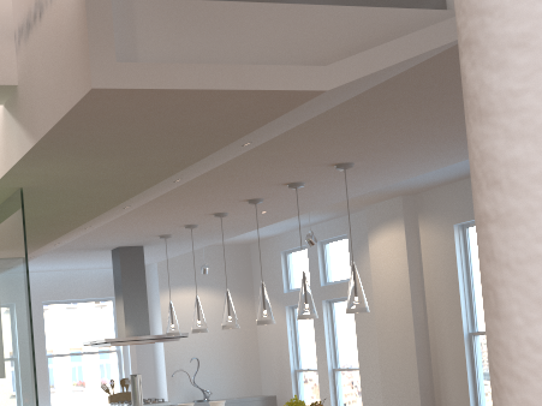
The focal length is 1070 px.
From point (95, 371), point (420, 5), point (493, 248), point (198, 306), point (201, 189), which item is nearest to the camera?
point (493, 248)

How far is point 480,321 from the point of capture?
976 cm

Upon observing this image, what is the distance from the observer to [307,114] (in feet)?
16.5

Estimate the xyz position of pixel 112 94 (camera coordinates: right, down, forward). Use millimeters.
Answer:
(-540, -369, 3639)

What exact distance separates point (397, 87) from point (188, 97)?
62.4 inches

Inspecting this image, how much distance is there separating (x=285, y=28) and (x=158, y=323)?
9796 millimetres

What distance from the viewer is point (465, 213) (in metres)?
9.75

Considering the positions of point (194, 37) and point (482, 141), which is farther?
point (194, 37)

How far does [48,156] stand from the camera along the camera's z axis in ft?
15.1

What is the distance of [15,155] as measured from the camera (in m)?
4.69

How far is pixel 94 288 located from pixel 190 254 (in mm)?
1323

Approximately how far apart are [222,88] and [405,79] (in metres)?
1.48

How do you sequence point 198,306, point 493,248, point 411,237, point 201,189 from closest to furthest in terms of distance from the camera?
point 493,248, point 201,189, point 198,306, point 411,237

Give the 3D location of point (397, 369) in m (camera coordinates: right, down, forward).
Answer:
(1.24, 1.65, 10.57)

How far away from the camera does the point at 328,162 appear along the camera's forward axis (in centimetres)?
705

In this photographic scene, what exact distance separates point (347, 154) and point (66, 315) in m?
7.61

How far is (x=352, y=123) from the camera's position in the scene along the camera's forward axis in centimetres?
584

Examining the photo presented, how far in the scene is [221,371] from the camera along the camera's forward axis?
44.5 feet

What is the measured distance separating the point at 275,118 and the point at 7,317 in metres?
2.27

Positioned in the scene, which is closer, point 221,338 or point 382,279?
point 382,279

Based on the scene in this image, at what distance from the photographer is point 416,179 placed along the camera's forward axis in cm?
948

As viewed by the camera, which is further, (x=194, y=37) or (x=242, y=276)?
(x=242, y=276)

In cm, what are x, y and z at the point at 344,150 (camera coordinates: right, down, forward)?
(44, -32, 666)
